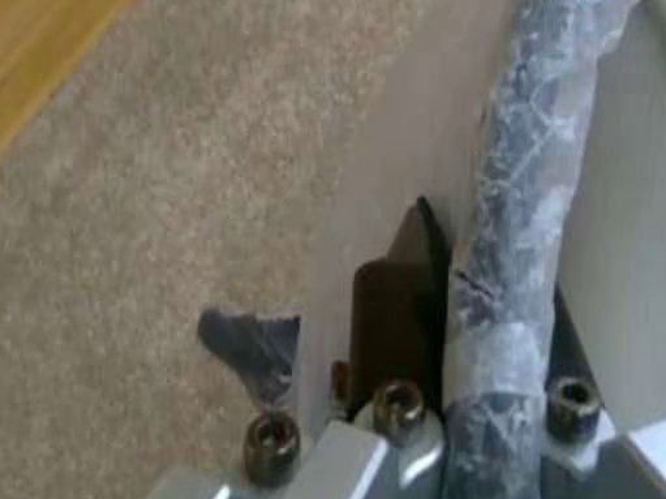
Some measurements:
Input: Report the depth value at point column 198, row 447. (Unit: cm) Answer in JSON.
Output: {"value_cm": 38.5}
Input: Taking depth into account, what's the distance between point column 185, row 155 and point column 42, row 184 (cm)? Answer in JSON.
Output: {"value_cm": 9.5}
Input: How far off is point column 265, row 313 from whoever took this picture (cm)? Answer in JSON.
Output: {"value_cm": 42.0}
